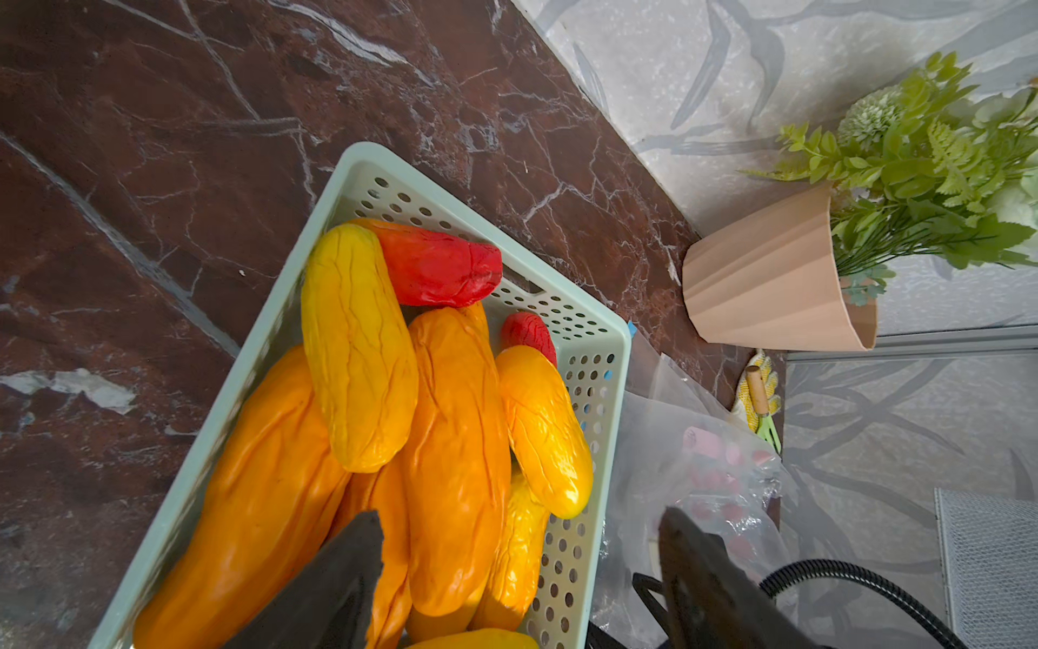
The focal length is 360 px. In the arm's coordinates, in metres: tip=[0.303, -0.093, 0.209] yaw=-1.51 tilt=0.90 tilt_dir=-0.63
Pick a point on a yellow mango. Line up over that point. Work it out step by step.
Yellow mango: at (362, 361)
Where the gripper would land: (384, 468)
Offset right in the image ≈ -0.013 m
Offset up in the image ≈ 0.048 m
Image right, in the arm's axes = (cos(yaw), sin(yaw)) = (cos(-1.51), sin(-1.51)) = (0.061, -0.998)
Image up, in the arm's axes = (-sin(yaw), cos(yaw)) = (0.998, 0.061)
Move = offset right * image right + offset up * image up = -0.013 * (0.061, -0.998) + 0.048 * (0.998, 0.061) = (0.047, 0.016) m
Goal = tip + move = (0.303, -0.093) + (0.047, 0.016) = (0.350, -0.077) m
Length of the move = sqrt(0.047^2 + 0.016^2) = 0.050 m
Lined up before moving (within 0.02 m)? 0.050 >= 0.02, so no
